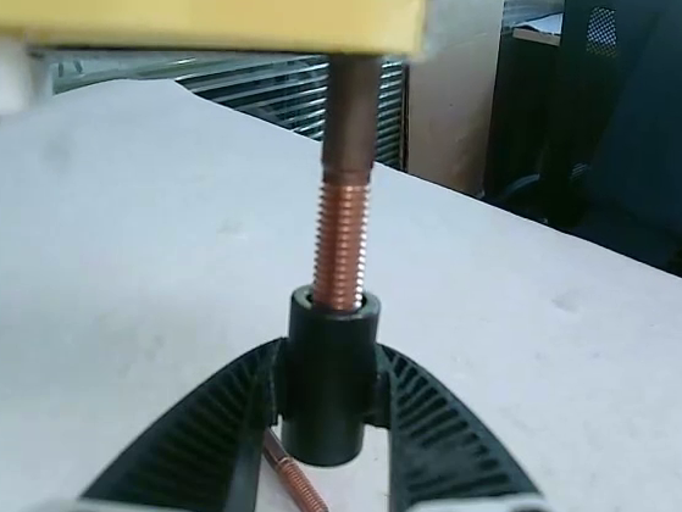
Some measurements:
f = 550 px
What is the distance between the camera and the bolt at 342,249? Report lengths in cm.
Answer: ~11.5 cm
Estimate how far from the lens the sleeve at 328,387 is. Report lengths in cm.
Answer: ~12.0 cm
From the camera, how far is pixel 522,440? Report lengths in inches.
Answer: ~10.6 in
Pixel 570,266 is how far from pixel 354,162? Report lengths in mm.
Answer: ~361 mm
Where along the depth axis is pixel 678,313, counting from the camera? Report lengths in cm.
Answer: ~38.2 cm
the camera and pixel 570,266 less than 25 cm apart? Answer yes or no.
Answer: No
